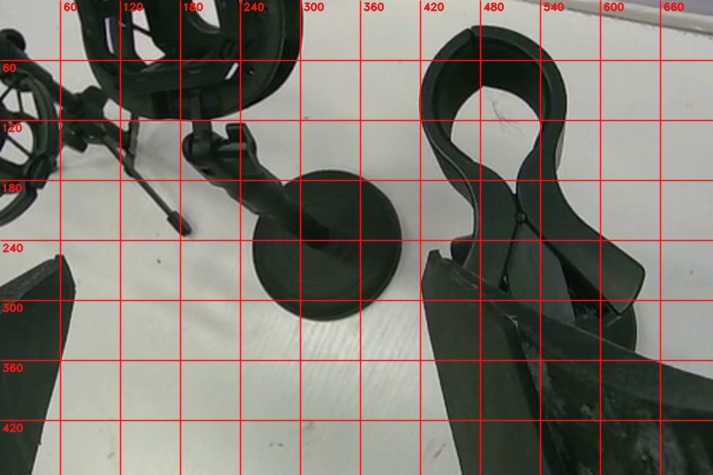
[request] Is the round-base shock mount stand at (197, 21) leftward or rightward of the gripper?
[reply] left
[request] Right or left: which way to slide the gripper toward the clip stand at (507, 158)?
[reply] right
